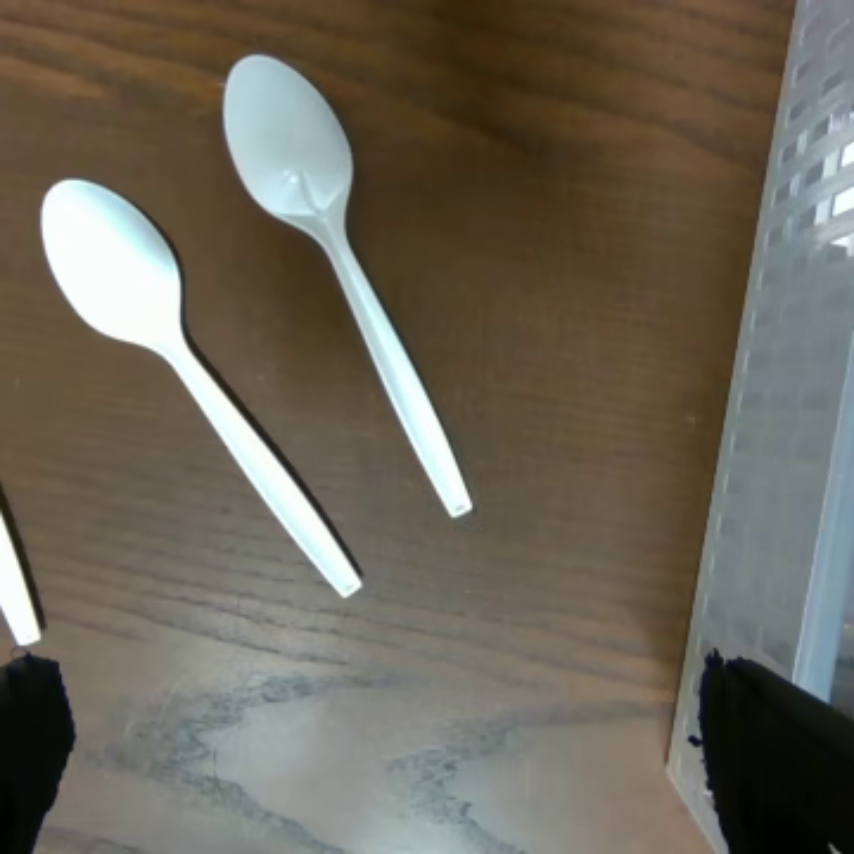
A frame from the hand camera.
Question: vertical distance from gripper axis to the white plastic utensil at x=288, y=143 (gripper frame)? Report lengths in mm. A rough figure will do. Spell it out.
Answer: Forty-five millimetres up

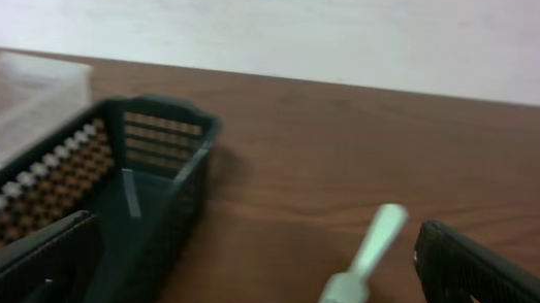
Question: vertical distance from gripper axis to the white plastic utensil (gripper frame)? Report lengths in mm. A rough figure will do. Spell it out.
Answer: One hundred sixty-one millimetres down

